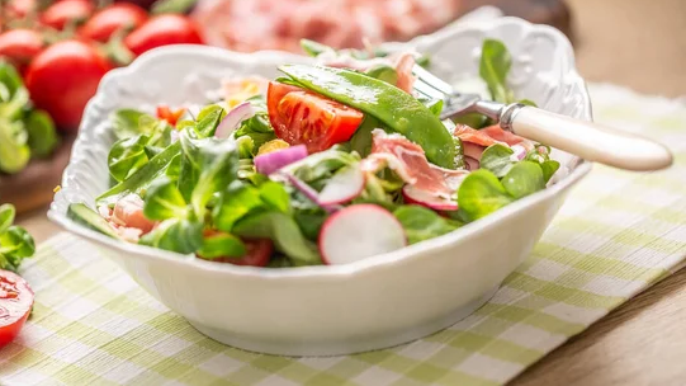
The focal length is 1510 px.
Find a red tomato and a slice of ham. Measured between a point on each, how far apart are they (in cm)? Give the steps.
Red tomato: at (310, 117), depth ≈ 58.5 cm
Slice of ham: at (417, 170), depth ≈ 56.4 cm
Offset across the image ≈ 4.5 cm
Depth offset = 58.5 − 56.4 = 2.1 cm
Total distance = √(offset across the image² + depth offset²) = √(4.5² + 2.1²) = 5.0 cm
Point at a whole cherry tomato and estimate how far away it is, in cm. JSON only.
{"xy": [65, 80], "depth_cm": 82.7}
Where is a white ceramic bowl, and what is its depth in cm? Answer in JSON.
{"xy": [335, 288], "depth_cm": 52.6}
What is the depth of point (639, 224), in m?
0.644
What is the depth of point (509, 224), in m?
0.540
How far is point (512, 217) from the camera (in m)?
0.536
